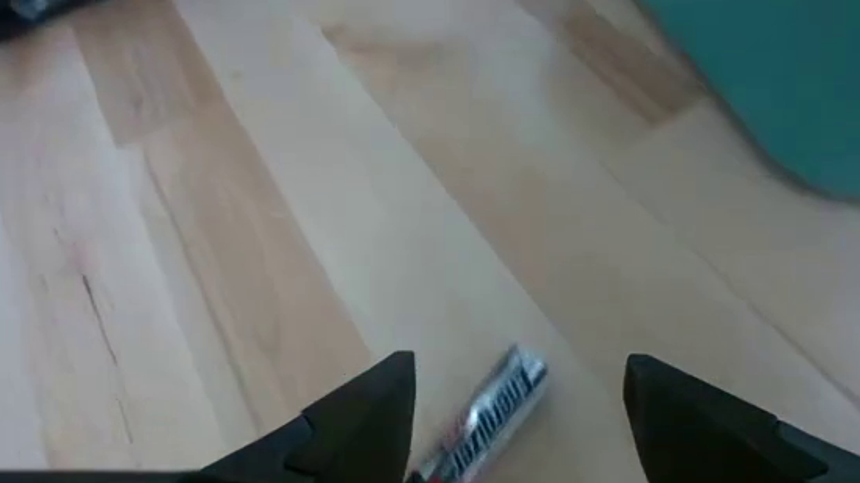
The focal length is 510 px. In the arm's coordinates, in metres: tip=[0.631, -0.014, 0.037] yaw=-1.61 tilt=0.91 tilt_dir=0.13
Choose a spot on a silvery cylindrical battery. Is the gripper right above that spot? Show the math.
Silvery cylindrical battery: at (474, 443)
Going straight down, the gripper lands at: (522, 374)
Gap right in the picture ≈ -0.010 m
Gap up in the picture ≈ -0.013 m
Picture right, in the arm's axes = (cos(yaw), sin(yaw)) = (cos(-1.61), sin(-1.61)) = (-0.039, -0.999)
Picture up, in the arm's axes = (-sin(yaw), cos(yaw)) = (0.999, -0.039)
Move = gap right · picture right + gap up · picture up = -0.010 · (-0.039, -0.999) + (-0.013) · (0.999, -0.039) = (-0.013, 0.010) m
Target = tip + move = (0.631, -0.014) + (-0.013, 0.010) = (0.618, -0.004) m
Length of the move = √((-0.013)² + 0.010²) = 0.016 m
Lined up (within 0.02 m)? 0.016 < 0.02, so yes
